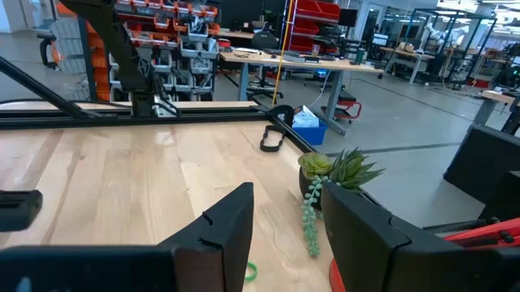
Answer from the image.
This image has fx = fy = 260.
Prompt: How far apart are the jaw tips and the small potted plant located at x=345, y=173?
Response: The fingertips are 0.34 m from the small potted plant located at x=345, y=173.

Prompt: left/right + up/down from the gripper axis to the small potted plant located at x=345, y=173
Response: The in-plane displacement from the gripper axis to the small potted plant located at x=345, y=173 amounts to 0.13 m to the right and 0.13 m down.

